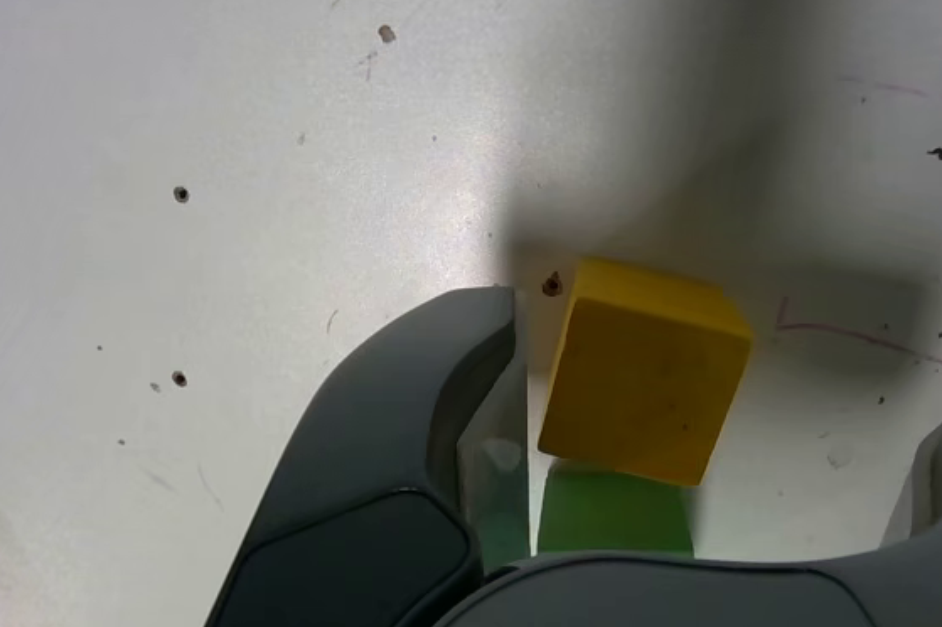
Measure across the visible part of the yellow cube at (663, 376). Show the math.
Physical size ≈ 4.1 cm
Edge pixels: (559, 352), (734, 394)
Size in pixels = √((734 − 559)² + (394 − 352)²) = 180 px
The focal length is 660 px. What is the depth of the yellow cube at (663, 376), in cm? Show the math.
Depth = focal length × physical size / size in pixels = 660 × 4.1 / 180 = 15.0 cm
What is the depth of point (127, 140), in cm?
18.3
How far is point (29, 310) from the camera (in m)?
0.208
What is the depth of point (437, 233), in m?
0.182
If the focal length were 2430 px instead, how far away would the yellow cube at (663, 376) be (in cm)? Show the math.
Depth = focal length × physical size / size in pixels = 2430 × 4.1 / 180 = 55.4 cm
